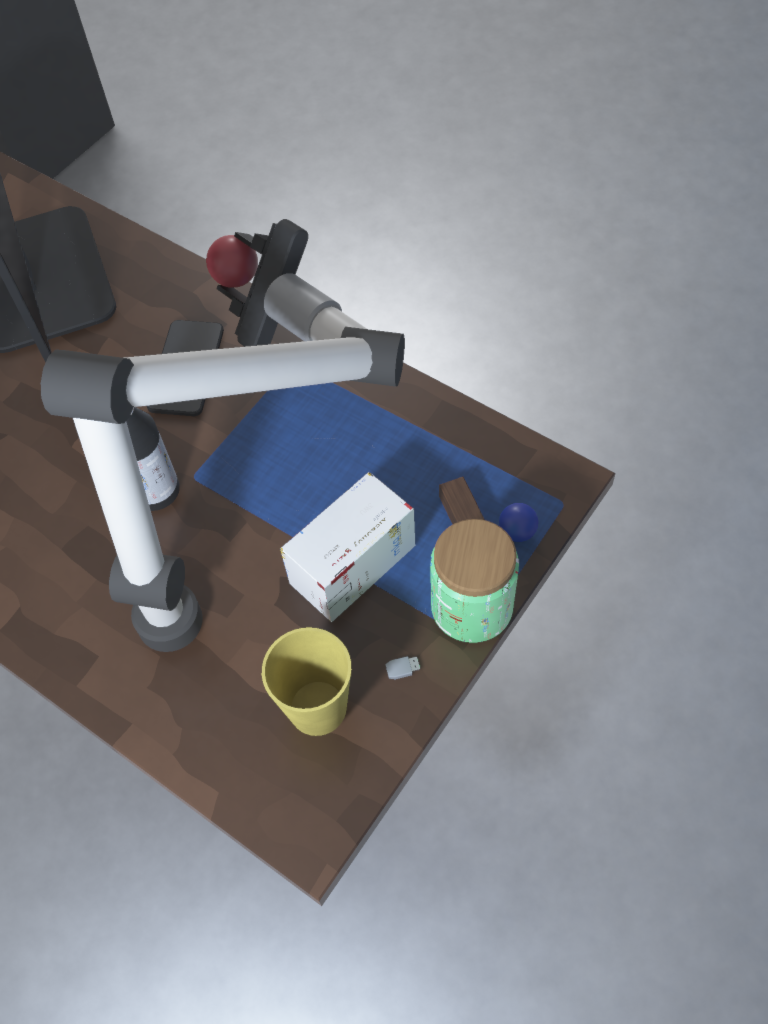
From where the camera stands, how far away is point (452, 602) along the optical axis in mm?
1024

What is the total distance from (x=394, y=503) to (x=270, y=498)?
177 millimetres

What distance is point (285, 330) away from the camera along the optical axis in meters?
1.33

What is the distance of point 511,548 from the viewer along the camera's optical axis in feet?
3.33

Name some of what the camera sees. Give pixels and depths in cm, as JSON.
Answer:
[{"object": "cup", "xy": [309, 679], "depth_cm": 107.5}, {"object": "box", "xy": [349, 546], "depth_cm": 107.0}]

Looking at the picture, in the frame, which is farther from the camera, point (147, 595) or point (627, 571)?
point (627, 571)

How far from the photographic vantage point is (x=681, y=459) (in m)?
1.95

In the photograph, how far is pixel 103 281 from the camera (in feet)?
4.50

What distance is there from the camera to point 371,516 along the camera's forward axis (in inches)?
42.79

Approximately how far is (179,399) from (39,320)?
1.203 ft

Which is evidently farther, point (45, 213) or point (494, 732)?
point (494, 732)

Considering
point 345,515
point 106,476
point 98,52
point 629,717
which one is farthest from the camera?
point 98,52

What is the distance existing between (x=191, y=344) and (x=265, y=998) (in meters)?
0.94

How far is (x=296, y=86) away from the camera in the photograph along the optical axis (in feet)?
8.35

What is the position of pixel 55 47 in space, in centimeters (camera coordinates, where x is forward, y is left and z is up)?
(223.8, 70.1, 99.1)

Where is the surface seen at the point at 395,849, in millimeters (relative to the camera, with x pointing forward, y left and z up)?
(1619, -18, -521)

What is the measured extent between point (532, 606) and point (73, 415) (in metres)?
1.13

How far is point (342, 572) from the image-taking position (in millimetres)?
1056
